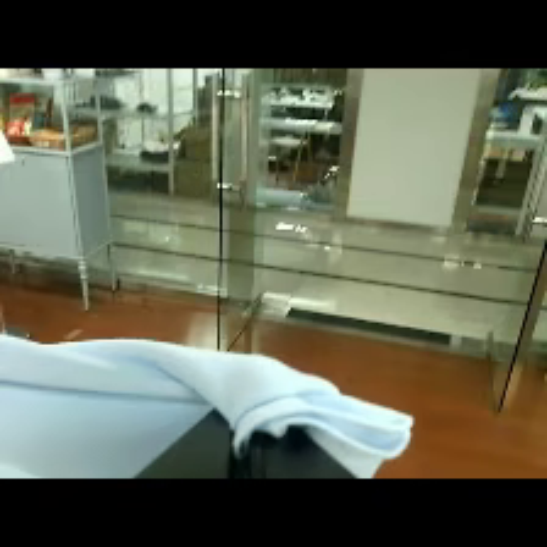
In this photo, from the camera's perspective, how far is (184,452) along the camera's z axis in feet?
0.474

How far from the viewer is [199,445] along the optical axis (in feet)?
0.491
